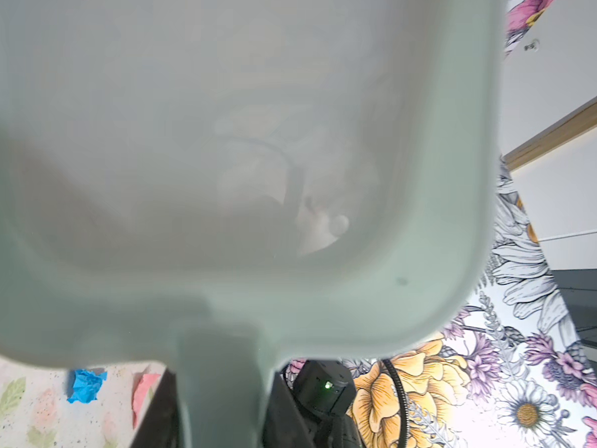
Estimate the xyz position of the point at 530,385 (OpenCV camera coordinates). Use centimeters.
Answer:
(50.7, 33.5, 95.5)

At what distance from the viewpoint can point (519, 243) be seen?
986 millimetres

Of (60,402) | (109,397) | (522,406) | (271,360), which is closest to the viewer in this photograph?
(271,360)

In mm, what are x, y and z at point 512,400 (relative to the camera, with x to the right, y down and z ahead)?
(469, 369, 953)

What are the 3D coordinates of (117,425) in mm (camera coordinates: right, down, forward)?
(-325, 339, 583)

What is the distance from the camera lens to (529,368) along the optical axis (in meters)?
0.96

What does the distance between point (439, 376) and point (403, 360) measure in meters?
0.08

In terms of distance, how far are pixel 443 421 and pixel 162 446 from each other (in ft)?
3.36

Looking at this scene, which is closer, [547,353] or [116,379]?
[116,379]

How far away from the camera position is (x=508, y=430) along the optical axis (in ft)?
3.11

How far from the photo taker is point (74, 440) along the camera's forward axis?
0.47 m

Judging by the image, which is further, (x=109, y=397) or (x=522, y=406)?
(x=522, y=406)

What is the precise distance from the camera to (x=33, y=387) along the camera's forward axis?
16.00 inches

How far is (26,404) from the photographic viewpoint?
0.39 m

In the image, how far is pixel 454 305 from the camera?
10.9 cm

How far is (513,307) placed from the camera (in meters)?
0.97

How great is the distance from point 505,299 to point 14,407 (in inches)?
40.40

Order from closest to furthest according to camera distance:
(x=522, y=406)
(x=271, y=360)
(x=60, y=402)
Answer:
(x=271, y=360), (x=60, y=402), (x=522, y=406)

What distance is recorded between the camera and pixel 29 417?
39.6 cm

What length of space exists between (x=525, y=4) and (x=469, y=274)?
76.9 cm

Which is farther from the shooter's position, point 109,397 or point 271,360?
point 109,397

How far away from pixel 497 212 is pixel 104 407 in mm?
986

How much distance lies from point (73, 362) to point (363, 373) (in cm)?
95.1
